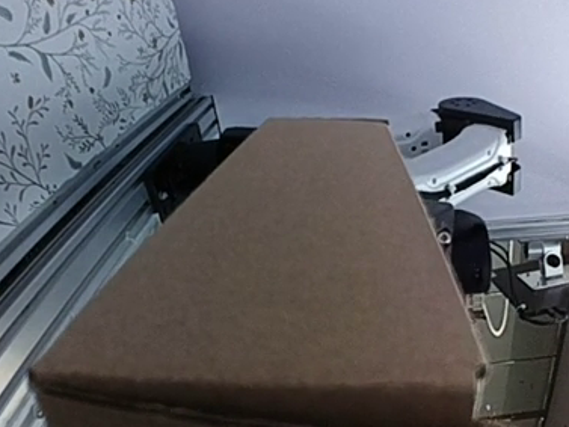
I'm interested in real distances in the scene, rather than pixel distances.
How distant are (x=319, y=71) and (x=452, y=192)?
0.371 m

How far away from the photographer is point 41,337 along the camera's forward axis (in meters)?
0.362

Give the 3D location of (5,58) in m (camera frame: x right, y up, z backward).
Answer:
(-0.216, 0.125, -0.350)

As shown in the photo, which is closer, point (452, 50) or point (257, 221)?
point (257, 221)

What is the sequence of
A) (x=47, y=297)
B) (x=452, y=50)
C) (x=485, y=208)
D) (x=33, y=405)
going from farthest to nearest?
(x=485, y=208) → (x=452, y=50) → (x=47, y=297) → (x=33, y=405)

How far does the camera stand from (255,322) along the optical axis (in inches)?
2.24

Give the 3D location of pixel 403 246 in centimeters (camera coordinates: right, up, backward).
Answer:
(1.8, -0.5, -7.6)

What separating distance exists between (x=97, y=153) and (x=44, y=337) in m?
0.195

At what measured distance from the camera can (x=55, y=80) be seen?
417 millimetres

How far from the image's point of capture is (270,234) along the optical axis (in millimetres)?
83

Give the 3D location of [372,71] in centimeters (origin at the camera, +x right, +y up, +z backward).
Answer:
(13.6, 22.2, -77.5)

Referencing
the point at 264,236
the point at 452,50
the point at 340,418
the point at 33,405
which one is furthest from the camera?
the point at 452,50

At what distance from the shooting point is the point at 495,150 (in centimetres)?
50.9

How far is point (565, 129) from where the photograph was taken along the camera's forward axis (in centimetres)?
77.1

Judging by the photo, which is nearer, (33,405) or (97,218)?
(33,405)

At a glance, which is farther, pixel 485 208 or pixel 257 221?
pixel 485 208

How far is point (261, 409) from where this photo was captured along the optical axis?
0.153 feet

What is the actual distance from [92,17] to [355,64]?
0.422 meters

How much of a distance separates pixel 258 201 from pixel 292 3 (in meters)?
0.718

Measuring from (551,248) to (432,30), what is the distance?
448mm

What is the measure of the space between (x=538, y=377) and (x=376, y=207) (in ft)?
17.081

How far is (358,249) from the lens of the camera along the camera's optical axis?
0.076 m

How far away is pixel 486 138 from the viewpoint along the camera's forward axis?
0.514m
